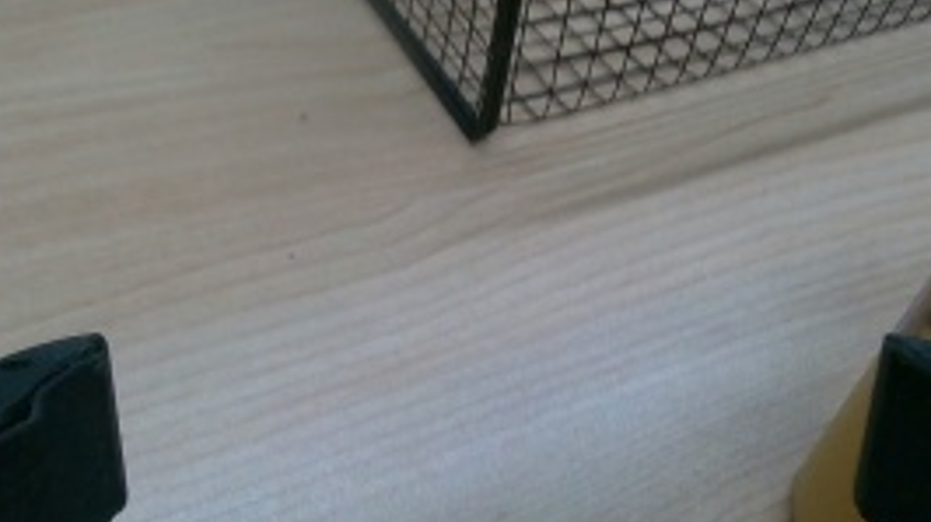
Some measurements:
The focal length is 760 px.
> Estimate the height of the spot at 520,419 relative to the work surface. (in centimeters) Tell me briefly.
Its height is 0.0cm.
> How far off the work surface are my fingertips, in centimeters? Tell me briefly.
I'd estimate 6.2cm.
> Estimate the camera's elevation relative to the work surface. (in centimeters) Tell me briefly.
The camera is at 15.7cm.
